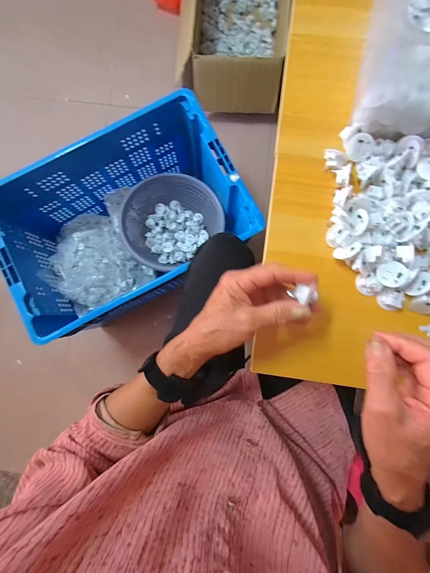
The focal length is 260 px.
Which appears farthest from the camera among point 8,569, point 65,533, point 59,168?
point 59,168

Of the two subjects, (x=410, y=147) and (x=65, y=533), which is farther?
(x=410, y=147)

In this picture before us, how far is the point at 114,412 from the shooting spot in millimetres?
294

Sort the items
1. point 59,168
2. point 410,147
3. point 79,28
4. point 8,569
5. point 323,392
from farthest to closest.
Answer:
point 79,28 > point 59,168 > point 323,392 > point 410,147 > point 8,569

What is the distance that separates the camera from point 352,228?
13.33 inches

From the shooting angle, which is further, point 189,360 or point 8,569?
point 189,360

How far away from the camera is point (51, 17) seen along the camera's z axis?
3.987 ft

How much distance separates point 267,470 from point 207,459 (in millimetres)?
75

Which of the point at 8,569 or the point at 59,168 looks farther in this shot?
the point at 59,168

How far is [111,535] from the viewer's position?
20.6 centimetres

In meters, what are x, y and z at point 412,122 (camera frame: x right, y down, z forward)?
(0.242, -0.201, 0.327)

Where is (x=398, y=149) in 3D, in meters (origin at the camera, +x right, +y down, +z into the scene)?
(0.238, -0.178, 0.347)

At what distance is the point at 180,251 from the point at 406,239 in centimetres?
61.0

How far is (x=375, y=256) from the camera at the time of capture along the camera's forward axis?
12.65 inches

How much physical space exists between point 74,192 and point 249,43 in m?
0.854

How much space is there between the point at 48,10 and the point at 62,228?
1.165 meters

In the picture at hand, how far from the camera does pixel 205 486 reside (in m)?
0.282

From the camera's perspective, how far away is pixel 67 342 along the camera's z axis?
0.897 m

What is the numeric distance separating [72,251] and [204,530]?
2.330ft

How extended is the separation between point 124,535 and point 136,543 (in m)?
0.013

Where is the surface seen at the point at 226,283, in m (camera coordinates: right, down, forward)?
(0.012, -0.003, 0.266)

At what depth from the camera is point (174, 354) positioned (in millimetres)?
281

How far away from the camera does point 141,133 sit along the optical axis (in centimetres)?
67.8
